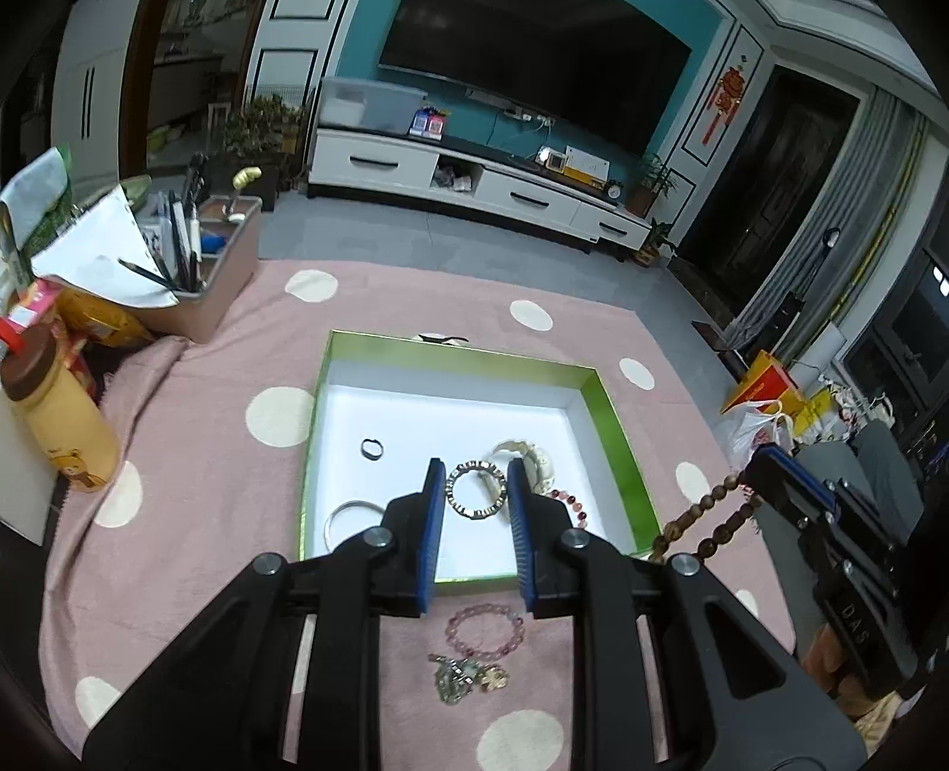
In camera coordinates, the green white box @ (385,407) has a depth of 347 millimeters.
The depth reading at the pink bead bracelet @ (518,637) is 231 millimeters.
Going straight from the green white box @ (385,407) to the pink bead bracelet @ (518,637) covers 243 millimeters.
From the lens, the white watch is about 312 millimeters away.
